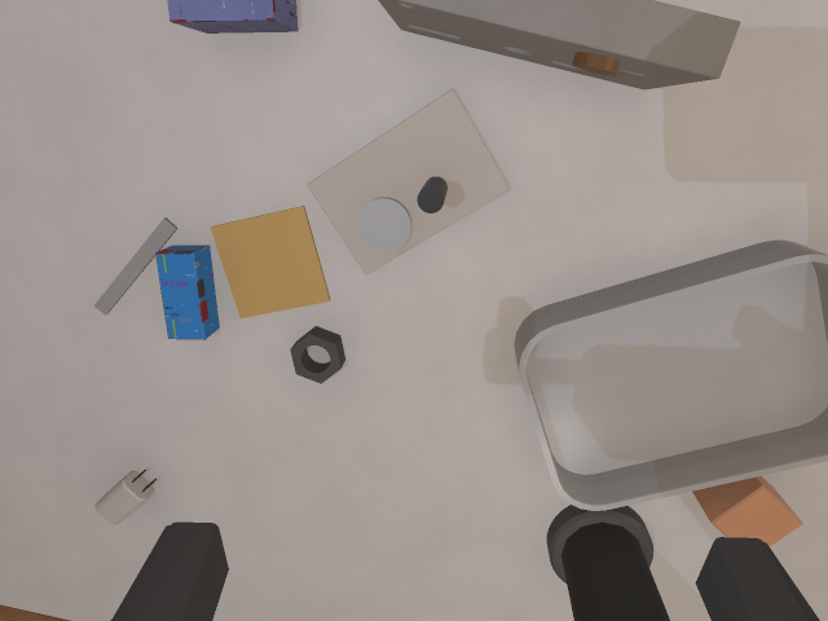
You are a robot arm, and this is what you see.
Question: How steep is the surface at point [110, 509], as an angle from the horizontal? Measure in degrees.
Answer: ~1 deg.

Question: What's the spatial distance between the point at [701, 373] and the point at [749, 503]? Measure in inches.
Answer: ~4.1 inches.

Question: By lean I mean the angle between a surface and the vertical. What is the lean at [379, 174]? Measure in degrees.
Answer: ~90 deg.

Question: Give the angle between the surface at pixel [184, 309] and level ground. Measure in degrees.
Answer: ~0 deg.

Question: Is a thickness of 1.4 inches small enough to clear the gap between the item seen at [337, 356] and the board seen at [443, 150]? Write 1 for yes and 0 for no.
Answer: 1

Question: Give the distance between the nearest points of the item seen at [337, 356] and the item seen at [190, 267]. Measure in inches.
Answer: ~2.6 inches.

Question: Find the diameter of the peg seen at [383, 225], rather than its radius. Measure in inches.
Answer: ~1.6 inches.

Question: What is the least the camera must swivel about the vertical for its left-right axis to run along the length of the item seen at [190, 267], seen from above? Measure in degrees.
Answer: ~89 deg.

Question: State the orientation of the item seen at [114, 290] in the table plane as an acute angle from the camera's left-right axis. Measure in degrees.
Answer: ~46 deg.

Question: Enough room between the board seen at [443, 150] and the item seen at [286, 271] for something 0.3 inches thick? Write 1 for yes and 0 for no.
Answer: 1

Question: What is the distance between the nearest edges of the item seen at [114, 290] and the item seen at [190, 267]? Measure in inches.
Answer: ~0.2 inches.

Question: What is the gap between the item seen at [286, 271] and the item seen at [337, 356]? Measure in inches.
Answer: ~0.8 inches.

